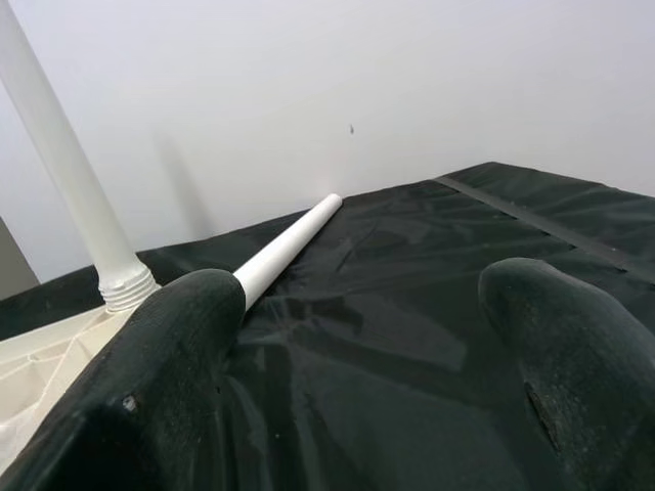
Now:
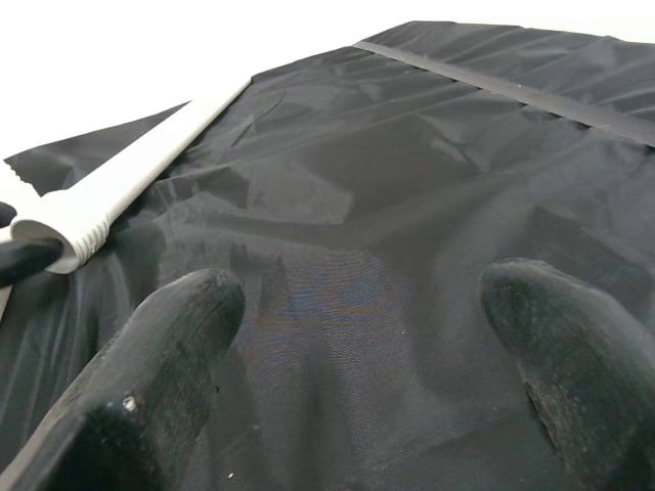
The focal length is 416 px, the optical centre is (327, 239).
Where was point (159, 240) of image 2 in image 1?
[282, 362]
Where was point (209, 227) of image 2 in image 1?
[329, 356]
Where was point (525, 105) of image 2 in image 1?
[625, 272]
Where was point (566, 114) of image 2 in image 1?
out of view
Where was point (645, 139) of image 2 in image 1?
out of view
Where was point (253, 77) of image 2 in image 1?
[344, 199]
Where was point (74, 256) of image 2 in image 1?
hidden
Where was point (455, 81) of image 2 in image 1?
[548, 234]
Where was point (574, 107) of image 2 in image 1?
out of view
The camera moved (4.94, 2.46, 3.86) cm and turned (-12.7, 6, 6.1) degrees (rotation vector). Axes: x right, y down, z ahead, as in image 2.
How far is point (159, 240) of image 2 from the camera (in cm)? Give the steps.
Match in image 1: (282, 362)
Lens distortion: small
Corrected for the turn = (282, 362) rotated by (12.7, -6, -6.1) degrees = (248, 274)
Parallax in x = 248 - 159 = 89 px
Pixels from centre = 248 - 327 = -79 px
Depth = (focal length * move right - pixels from centre * move ahead) / parallax = (416 * 4.94 - (-79) * 3.86) / 89 = (2055.04 - (-304.94)) / 89 = 2359.98 / 89 = 26.5 cm
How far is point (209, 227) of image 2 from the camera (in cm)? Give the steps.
Match in image 1: (329, 356)
Lens distortion: small
Corrected for the turn = (329, 356) rotated by (12.7, -6, -6.1) degrees = (293, 263)
Parallax in x = 293 - 209 = 84 px
Pixels from centre = 293 - 327 = -34 px
Depth = (focal length * move right - pixels from centre * move ahead) / parallax = (416 * 4.94 - (-34) * 3.86) / 84 = (2055.04 - (-131.24)) / 84 = 2186.28 / 84 = 26.0 cm
